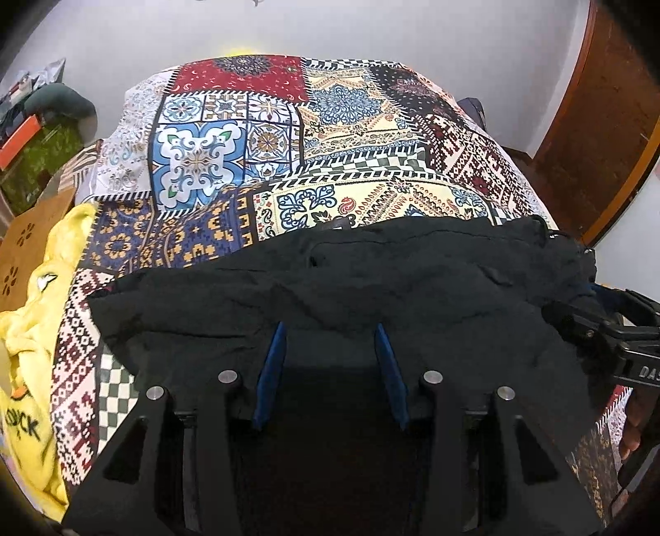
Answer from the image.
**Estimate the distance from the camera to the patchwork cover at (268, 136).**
12.0 inches.

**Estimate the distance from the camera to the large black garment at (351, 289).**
5.2 inches.

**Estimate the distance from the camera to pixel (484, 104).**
45.7 inches.

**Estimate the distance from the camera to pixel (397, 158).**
11.1 inches.

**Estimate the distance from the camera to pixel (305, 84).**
14.5 inches.

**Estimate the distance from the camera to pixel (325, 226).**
7.4 inches.

